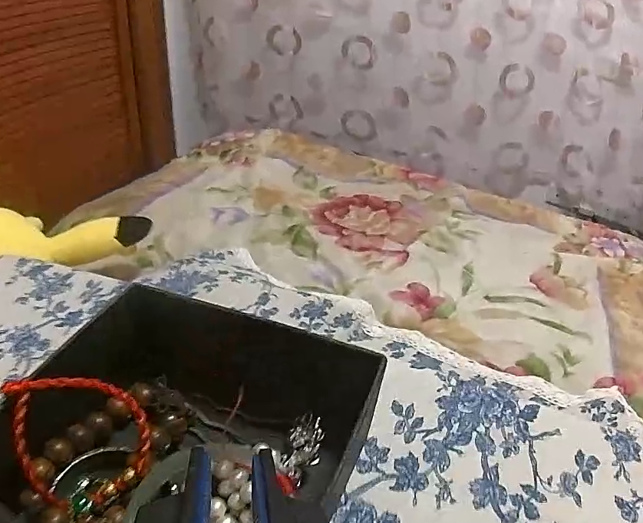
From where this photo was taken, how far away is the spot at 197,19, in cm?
approx. 194.4 cm
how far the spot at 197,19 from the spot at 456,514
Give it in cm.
approx. 223.5 cm
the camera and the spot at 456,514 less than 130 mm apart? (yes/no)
no
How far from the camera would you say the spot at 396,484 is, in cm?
approx. 19.6 cm
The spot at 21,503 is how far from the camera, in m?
approx. 0.153 m
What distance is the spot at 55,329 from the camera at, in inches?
approx. 10.7 in
